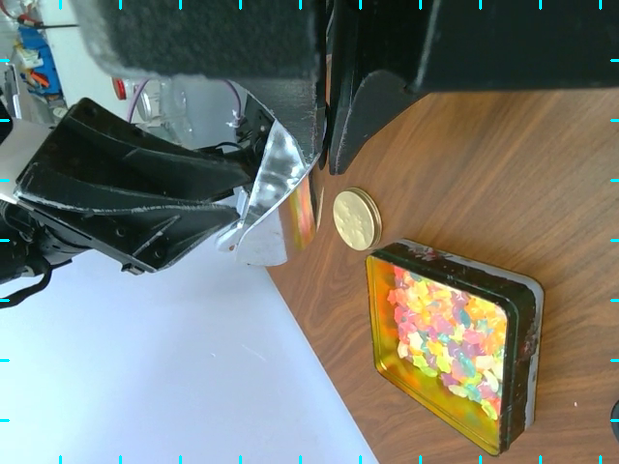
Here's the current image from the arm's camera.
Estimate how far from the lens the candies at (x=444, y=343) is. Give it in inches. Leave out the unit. 16.7
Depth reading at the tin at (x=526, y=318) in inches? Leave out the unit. 12.1
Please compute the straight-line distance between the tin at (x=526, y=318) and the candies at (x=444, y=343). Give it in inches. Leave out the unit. 5.2
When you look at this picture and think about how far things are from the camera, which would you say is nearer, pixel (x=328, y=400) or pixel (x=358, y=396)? pixel (x=358, y=396)
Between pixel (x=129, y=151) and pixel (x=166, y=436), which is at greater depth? pixel (x=166, y=436)
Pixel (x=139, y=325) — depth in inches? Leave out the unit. 29.7
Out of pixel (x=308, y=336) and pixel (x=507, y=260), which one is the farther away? pixel (x=308, y=336)
